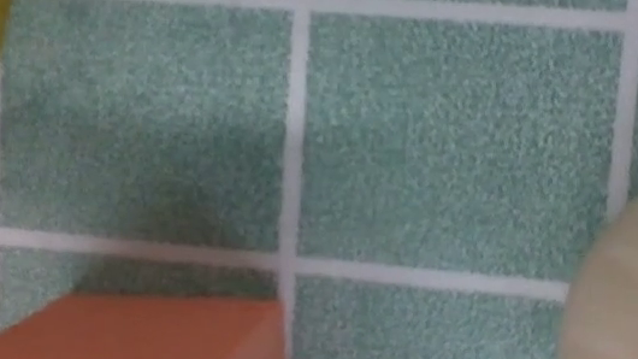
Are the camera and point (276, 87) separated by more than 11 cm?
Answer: yep
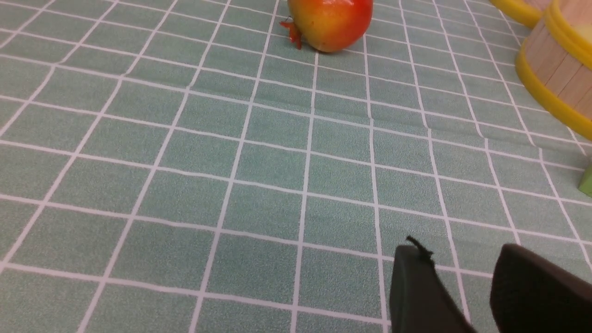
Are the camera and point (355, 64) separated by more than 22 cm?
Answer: yep
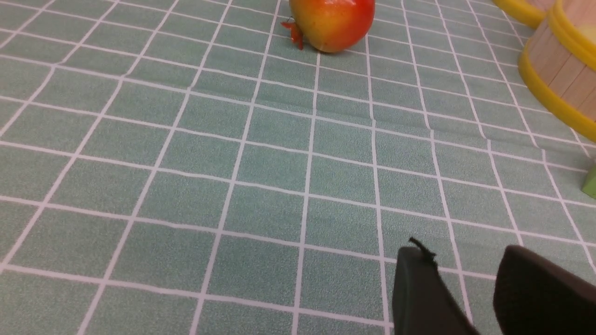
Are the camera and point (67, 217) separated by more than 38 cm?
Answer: nope
